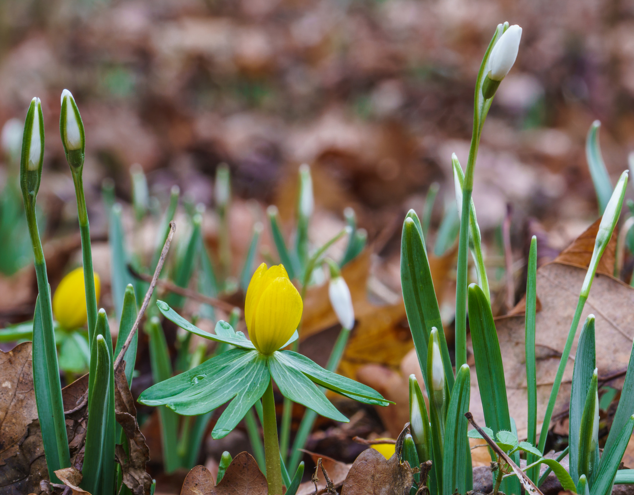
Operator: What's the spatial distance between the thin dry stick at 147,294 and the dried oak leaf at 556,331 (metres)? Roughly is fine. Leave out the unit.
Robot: 0.11
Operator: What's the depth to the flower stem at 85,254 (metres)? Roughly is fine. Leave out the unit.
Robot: 0.16
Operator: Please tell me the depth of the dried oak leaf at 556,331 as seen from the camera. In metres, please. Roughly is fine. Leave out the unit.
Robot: 0.21
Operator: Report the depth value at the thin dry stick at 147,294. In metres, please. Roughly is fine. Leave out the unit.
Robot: 0.16
